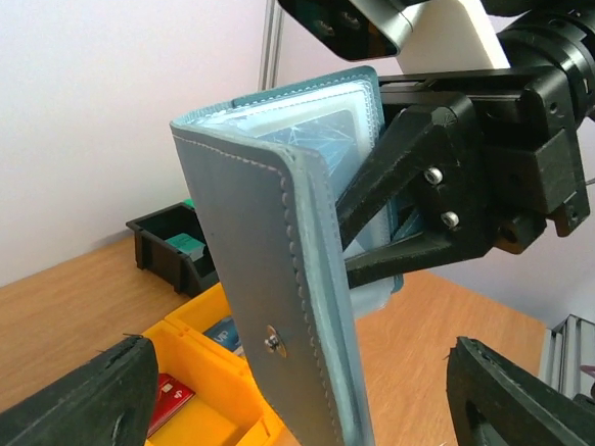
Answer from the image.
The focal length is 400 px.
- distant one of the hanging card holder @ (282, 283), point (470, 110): point (470, 110)
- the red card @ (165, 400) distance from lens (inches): 17.8
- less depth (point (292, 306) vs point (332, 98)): point (292, 306)
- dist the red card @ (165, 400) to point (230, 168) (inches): 17.5
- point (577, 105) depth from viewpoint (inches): 6.2
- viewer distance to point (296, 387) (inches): 4.1
